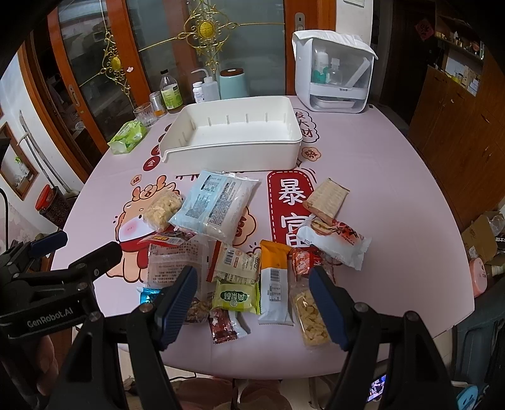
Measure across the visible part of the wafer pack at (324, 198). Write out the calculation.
Real size ≈ 5.7 cm
Endpoints: (313, 191), (340, 208)
Size in pixels = √((340 - 313)² + (208 - 191)²) = 32 px
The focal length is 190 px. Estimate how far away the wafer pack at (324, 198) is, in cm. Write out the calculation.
Distance from the camera = focal length × real size / size in pixels = 190 × 5.7 / 32 = 33.8 cm
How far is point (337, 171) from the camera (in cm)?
40.3
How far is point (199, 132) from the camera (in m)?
0.530
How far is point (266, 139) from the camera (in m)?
0.482
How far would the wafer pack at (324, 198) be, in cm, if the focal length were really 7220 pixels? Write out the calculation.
Distance from the camera = focal length × real size / size in pixels = 7220 × 5.7 / 32 = 1286.1 cm
